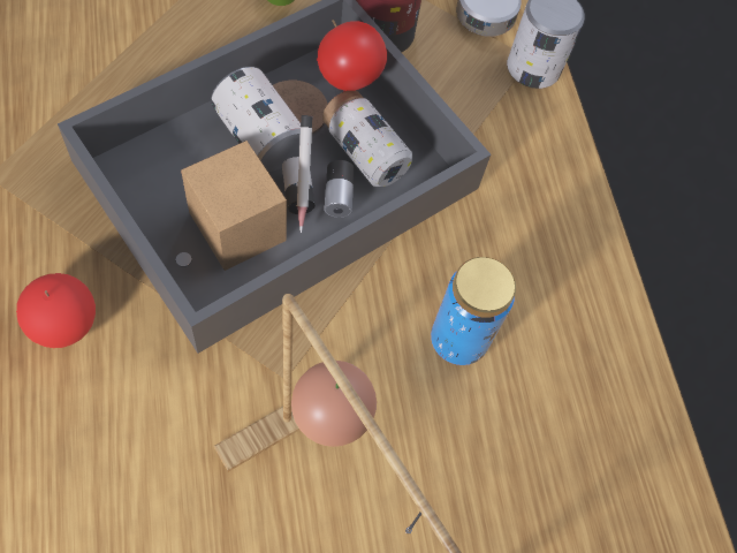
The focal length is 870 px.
- Tell me the distance from the viewpoint to the can @ column 257, row 116.
- 101.2 cm
- Give the 3D distance separating the battery @ column 339, row 188 and the can @ column 257, row 116.
- 12.6 cm
- the depth at the jar @ column 367, row 138?
- 103.1 cm
- What's the distance from my viewpoint to the battery @ column 339, row 188?
- 102.6 cm
